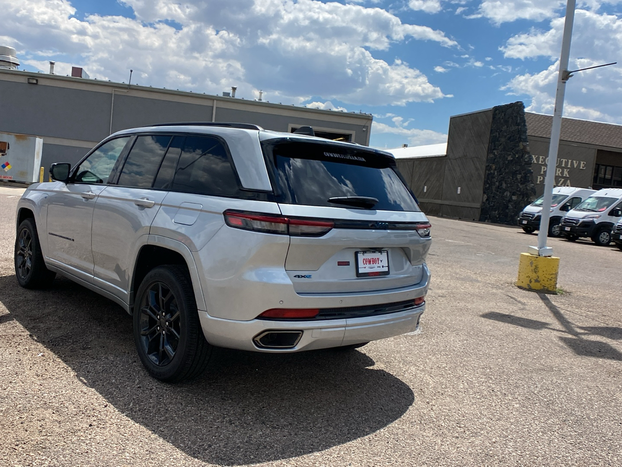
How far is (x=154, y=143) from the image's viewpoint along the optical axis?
431 cm

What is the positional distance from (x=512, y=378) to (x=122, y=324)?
3.42 meters

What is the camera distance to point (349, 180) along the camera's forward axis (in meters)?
3.71

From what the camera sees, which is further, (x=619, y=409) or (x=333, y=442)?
(x=619, y=409)

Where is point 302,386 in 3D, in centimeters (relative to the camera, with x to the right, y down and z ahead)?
(-6, 110, 395)

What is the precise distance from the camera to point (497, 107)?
1353 inches

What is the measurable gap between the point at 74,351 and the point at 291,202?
7.22ft

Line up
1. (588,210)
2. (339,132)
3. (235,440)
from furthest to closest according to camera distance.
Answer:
(339,132), (588,210), (235,440)

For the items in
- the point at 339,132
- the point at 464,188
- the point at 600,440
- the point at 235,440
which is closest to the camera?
the point at 235,440

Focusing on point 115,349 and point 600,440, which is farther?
point 115,349

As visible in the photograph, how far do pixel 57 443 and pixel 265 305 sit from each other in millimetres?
1325

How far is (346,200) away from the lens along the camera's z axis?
3.50 m

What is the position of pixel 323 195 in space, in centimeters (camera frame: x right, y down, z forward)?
(8, -24, 345)

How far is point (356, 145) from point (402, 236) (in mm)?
715

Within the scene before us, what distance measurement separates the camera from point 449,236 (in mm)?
18658

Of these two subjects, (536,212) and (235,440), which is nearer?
(235,440)

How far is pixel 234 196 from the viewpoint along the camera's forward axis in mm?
3354

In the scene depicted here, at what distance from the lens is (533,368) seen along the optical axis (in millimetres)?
4986

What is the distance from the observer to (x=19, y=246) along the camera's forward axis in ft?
19.1

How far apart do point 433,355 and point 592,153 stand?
129 ft

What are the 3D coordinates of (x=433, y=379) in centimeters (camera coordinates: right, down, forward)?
(98, 117, 446)

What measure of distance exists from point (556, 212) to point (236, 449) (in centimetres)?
2464

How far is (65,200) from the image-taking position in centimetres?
496
